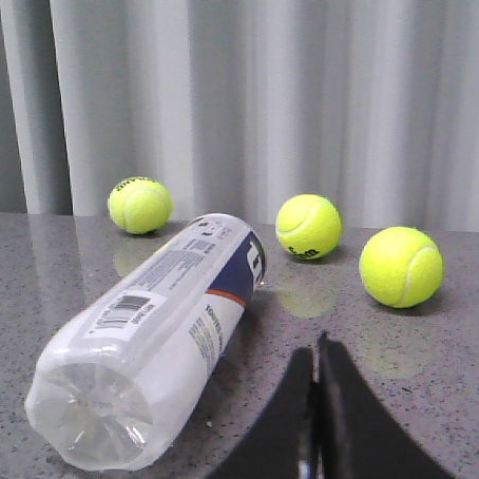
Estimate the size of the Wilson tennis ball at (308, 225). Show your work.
Real size ≈ 6.6 cm
Endpoints: (308, 194), (308, 260)
Size in the image = 260 − 194 = 66 px
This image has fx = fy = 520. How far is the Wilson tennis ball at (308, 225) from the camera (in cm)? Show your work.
Distance from the camera = focal length × real size ÷ size in the image = 520 × 6.6 ÷ 66 = 52.0 cm
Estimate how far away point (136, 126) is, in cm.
67.1
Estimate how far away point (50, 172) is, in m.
0.688
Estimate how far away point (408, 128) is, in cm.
63.3
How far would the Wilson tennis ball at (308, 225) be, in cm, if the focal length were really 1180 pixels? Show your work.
Distance from the camera = focal length × real size ÷ size in the image = 1180 × 6.6 ÷ 66 = 118.0 cm
